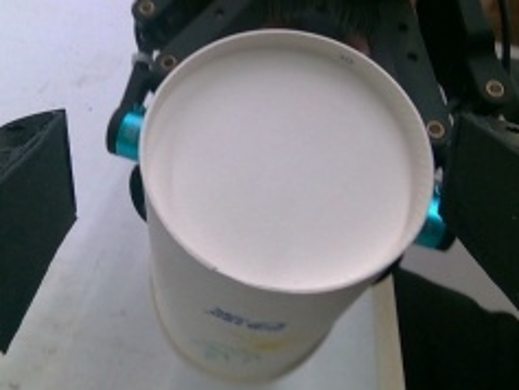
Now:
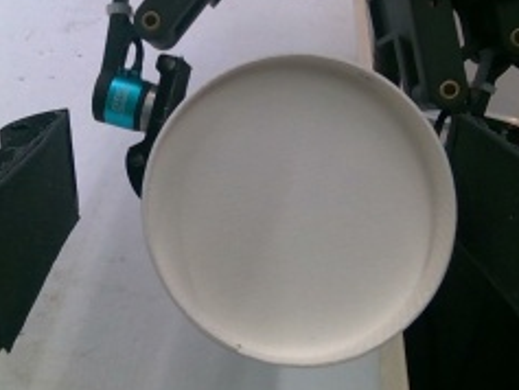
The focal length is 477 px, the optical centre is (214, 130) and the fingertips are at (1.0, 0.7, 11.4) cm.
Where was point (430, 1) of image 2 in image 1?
[410, 57]
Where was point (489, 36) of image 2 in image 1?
[468, 93]
